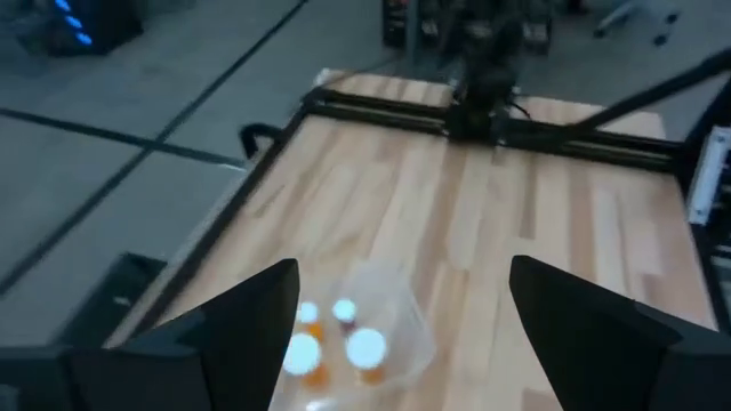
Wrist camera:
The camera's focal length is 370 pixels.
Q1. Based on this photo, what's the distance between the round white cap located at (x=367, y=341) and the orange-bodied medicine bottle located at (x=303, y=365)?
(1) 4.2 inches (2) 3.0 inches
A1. 2

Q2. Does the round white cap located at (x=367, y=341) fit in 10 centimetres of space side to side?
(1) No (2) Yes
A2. 2

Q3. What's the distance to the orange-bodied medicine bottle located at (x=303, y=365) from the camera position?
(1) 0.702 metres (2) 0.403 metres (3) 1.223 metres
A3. 2

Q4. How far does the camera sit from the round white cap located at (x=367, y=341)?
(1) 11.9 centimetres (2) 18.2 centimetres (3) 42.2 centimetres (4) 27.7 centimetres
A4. 3

